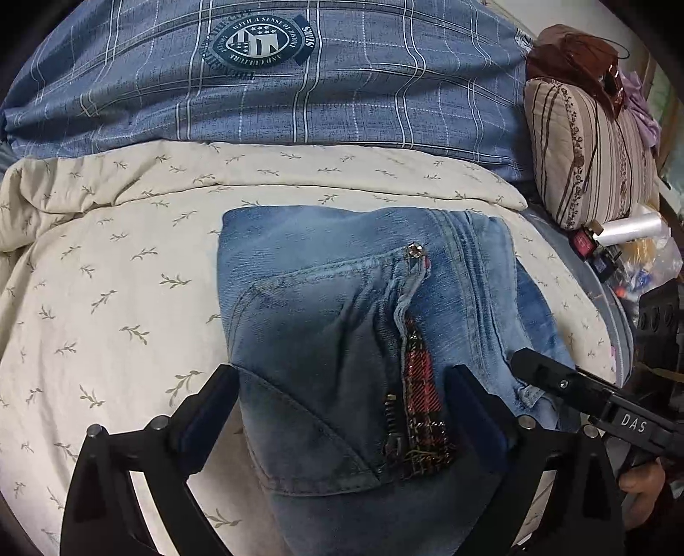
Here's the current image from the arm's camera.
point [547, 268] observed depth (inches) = 11.0
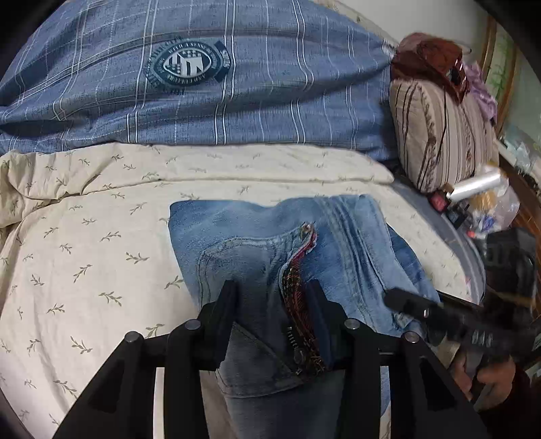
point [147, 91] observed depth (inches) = 9.2
